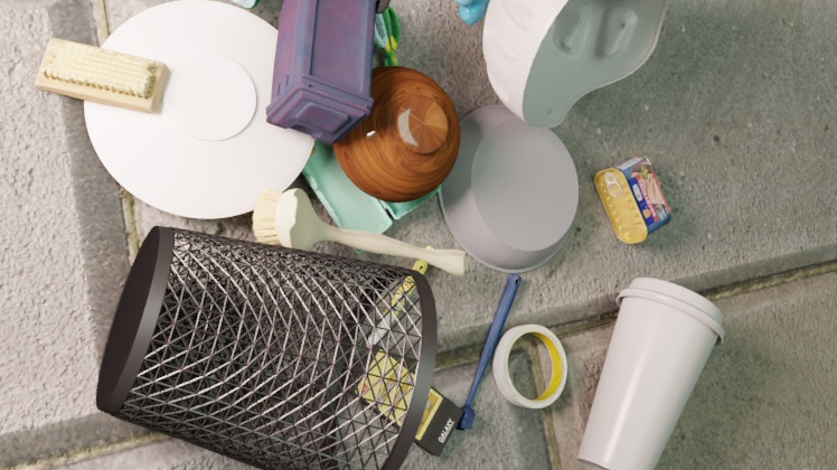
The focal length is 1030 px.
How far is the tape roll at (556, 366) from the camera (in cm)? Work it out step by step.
Edges: (530, 323), (530, 409)
Physical size parallel to the image plane ≈ 9.8 cm
Size in the image = 409 - 323 = 86 px
Depth = focal length × physical size / size in the image = 1030 × 9.8 / 86 = 117.4 cm
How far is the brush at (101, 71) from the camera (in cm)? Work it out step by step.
Edges: (41, 62), (164, 91)
Physical size parallel to the image plane ≈ 11.9 cm
Size in the image = √((164 - 41)² + (91 - 62)²) = 126 px
Depth = focal length × physical size / size in the image = 1030 × 11.9 / 126 = 97.3 cm
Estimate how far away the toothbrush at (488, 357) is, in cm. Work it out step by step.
Edges: (515, 273), (462, 430)
Physical size parallel to the image plane ≈ 18.6 cm
Size in the image = √((515 - 462)² + (430 - 273)²) = 166 px
Depth = focal length × physical size / size in the image = 1030 × 18.6 / 166 = 115.4 cm
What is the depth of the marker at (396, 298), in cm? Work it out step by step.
Edges: (424, 261), (370, 346)
Physical size parallel to the image plane ≈ 10.9 cm
Size in the image = √((424 - 370)² + (346 - 261)²) = 101 px
Depth = focal length × physical size / size in the image = 1030 × 10.9 / 101 = 111.2 cm
